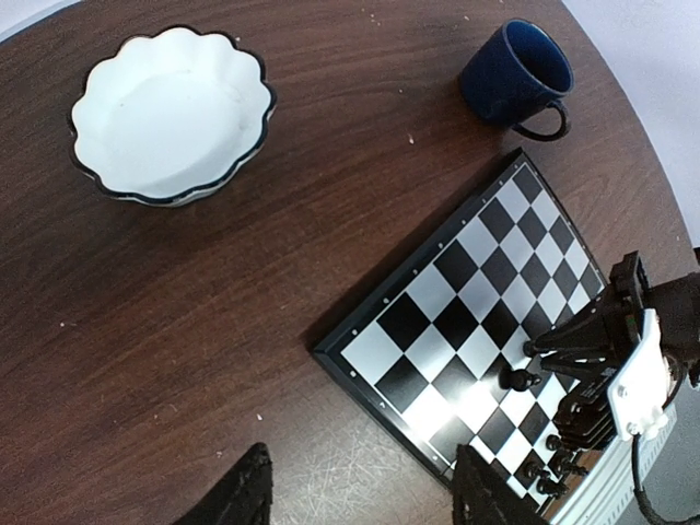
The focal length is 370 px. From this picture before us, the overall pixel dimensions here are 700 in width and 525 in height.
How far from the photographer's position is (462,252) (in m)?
0.284

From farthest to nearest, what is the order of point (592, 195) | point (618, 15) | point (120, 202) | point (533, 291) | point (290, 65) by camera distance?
1. point (618, 15)
2. point (592, 195)
3. point (533, 291)
4. point (290, 65)
5. point (120, 202)

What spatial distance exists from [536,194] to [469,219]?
9.5 centimetres

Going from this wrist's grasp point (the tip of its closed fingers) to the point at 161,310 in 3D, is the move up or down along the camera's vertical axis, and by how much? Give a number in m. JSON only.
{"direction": "up", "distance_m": 0.029}

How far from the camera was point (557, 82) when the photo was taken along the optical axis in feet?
0.976

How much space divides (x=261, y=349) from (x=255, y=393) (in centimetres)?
3.0

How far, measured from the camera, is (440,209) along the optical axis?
0.995 feet

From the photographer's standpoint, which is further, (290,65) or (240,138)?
(290,65)

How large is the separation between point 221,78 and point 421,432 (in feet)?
1.000

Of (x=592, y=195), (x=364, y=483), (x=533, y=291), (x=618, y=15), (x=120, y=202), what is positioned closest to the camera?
(x=120, y=202)

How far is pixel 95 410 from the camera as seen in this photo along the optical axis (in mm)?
193

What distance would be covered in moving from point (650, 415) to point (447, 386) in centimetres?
14.7

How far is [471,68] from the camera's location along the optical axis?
31.1 centimetres

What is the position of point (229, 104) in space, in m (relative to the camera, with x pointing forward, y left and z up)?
(0.246, 0.098, 0.127)

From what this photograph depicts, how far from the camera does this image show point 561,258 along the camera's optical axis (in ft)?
1.068

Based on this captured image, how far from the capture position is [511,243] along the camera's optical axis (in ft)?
0.998

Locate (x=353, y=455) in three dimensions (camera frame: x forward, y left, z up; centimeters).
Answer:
(24.8, 0.5, -13.3)

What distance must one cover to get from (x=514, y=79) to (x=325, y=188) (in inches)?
7.56

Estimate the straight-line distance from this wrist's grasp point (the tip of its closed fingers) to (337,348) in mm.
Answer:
148

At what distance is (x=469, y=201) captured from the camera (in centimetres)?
29.6

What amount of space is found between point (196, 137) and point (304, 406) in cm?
20.6

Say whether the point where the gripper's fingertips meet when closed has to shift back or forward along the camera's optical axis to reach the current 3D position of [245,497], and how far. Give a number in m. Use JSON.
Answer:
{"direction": "back", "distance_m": 0.023}

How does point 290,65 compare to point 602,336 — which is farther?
point 290,65

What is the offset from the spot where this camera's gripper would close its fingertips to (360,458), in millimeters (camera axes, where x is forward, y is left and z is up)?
(156, 1, -84)

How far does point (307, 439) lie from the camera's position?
24.0 centimetres

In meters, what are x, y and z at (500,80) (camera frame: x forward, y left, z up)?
(0.284, -0.126, 0.173)

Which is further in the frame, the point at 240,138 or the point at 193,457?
the point at 240,138
